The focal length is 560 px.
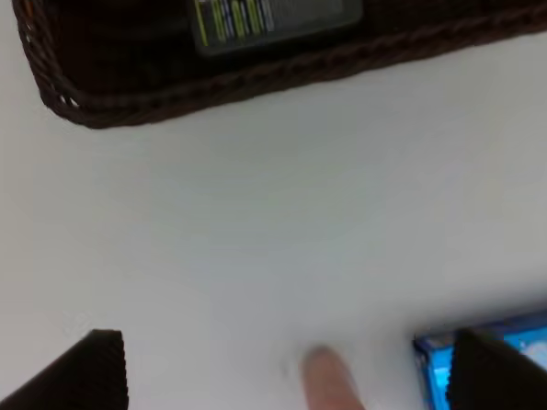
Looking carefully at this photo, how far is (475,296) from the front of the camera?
390 millimetres

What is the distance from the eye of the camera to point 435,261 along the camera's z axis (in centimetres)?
38.9

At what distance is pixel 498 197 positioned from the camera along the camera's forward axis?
0.390m

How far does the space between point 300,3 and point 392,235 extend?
16.6cm

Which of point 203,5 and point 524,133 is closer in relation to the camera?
point 203,5

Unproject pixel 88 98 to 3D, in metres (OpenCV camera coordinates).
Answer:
(-0.091, -0.052, 0.277)

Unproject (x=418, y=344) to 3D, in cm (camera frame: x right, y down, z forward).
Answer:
(9.5, 9.1, 36.8)

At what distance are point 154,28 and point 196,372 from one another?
228 millimetres

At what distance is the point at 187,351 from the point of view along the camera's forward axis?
38.7 cm

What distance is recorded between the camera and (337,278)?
1.274 ft

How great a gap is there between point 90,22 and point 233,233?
0.160 meters

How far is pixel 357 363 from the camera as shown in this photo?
38.9 centimetres

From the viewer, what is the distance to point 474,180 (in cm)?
39.0

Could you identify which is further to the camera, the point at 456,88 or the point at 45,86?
the point at 456,88

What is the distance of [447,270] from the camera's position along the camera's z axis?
0.390m

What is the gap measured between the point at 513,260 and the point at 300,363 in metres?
0.163
